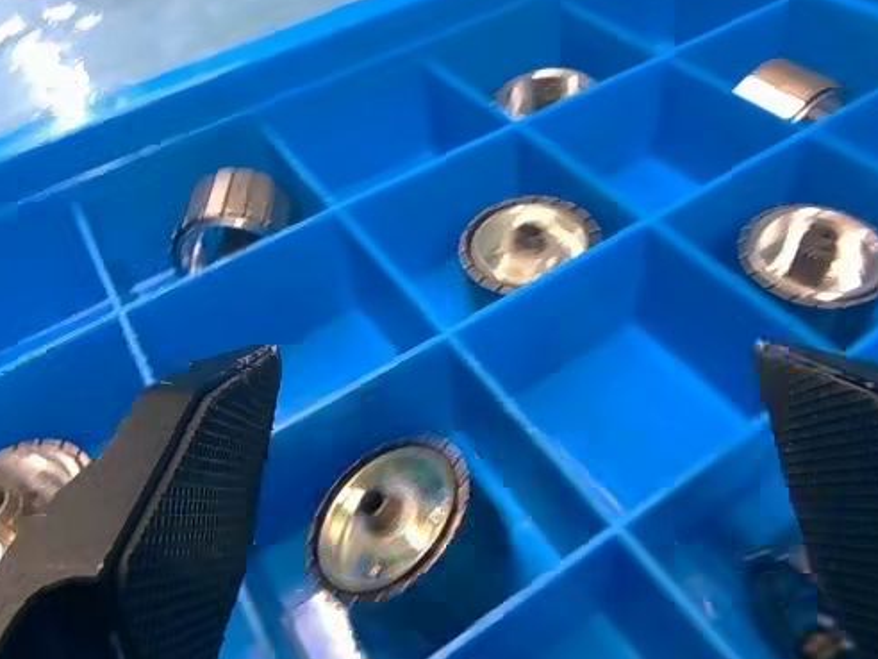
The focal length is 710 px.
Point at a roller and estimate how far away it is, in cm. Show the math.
Pixel: (389, 515)
Endpoints: (325, 583), (453, 454)
Apparent span = sqrt((453 - 325)**2 + (583 - 454)**2) = 182 px
Actual span ~ 3.4 cm
Depth = focal length * actual span / apparent span = 710 * 3.4 / 182 = 13.3 cm
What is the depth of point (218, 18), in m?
0.36
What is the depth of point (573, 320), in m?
0.17
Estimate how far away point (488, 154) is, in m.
0.19
